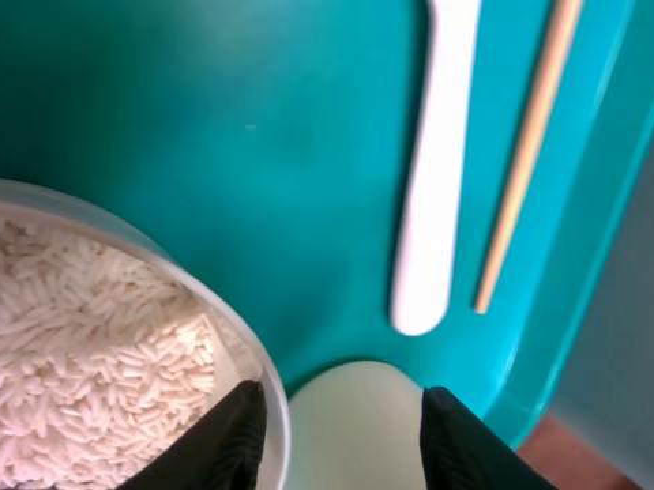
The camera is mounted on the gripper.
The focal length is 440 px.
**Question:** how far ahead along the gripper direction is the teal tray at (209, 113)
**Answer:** 37 mm

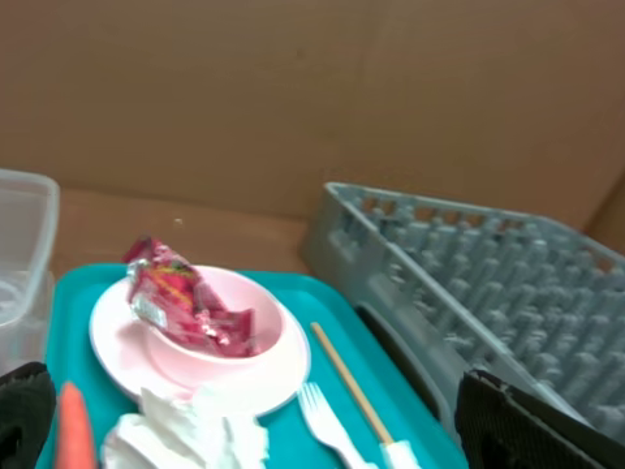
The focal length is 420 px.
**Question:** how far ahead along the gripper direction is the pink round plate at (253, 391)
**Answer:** 168 mm

